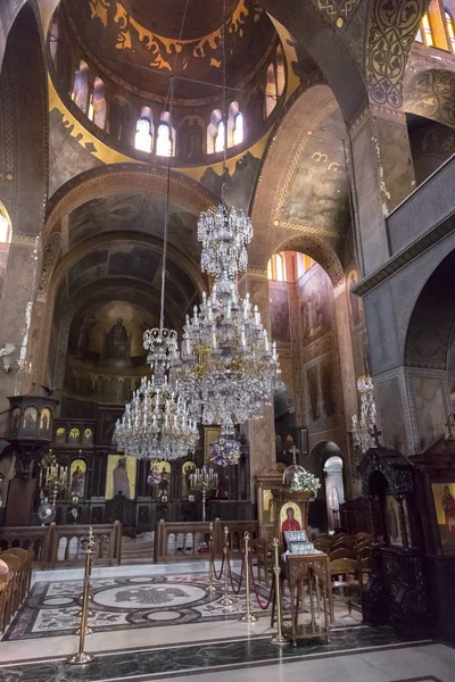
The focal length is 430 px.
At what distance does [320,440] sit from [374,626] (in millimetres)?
11345

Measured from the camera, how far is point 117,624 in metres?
5.55

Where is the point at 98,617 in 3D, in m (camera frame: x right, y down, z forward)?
(-1.75, 3.76, 5.88)

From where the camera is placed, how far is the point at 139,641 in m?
4.88

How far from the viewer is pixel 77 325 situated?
2212cm

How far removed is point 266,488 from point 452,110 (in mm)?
9950

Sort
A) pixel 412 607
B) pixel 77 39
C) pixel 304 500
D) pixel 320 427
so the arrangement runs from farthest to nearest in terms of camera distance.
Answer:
pixel 320 427, pixel 77 39, pixel 304 500, pixel 412 607

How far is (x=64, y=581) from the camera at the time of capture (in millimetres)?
8750

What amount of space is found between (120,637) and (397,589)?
3.35m

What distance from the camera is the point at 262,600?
684cm

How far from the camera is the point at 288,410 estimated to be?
62.1ft

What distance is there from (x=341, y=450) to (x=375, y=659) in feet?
36.6

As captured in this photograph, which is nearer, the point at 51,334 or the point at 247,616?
the point at 247,616

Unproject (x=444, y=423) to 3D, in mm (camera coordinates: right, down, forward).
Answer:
(2907, 1106, 5809)

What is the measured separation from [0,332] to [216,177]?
8154mm

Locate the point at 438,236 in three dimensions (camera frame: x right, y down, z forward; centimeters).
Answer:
(260, -128, 534)

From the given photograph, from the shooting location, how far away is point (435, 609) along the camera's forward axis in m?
5.05

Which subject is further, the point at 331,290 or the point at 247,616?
the point at 331,290

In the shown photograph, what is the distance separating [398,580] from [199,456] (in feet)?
43.7

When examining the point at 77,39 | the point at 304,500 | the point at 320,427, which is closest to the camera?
the point at 304,500

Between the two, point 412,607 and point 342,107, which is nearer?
point 412,607

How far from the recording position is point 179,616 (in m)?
5.92

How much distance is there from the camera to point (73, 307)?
20859 mm
